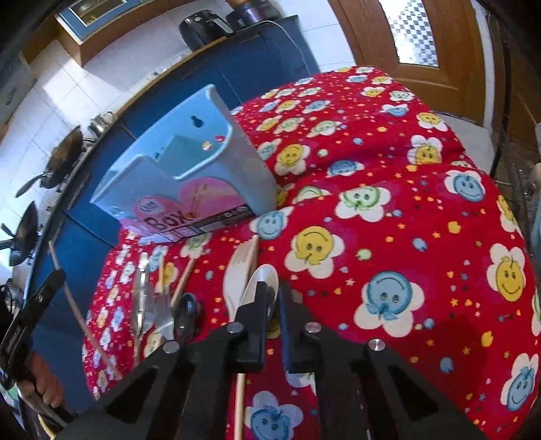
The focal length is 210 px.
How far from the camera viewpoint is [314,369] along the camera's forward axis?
0.216 ft

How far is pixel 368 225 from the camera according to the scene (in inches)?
4.94

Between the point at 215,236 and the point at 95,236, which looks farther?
the point at 95,236

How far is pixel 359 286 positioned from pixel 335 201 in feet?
0.213

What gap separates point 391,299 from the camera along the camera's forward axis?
96mm

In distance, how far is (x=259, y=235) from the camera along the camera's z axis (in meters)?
0.167

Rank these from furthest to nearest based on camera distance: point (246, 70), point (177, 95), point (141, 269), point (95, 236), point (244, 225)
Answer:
point (246, 70), point (177, 95), point (95, 236), point (141, 269), point (244, 225)

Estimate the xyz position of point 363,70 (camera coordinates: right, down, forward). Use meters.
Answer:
(0.169, -0.302, 0.261)

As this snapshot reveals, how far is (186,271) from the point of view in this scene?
183mm

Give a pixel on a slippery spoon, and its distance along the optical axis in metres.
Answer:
[264,273], 0.132 metres

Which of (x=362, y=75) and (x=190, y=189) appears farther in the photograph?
(x=362, y=75)

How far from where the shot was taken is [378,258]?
113 millimetres

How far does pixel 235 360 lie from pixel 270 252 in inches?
3.70

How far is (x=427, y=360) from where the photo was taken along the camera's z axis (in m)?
0.068

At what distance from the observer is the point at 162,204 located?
0.165 m

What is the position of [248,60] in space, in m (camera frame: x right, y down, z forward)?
(-0.112, -0.867, 0.752)

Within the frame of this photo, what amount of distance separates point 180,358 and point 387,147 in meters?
0.215

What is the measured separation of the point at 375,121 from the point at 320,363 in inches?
8.59
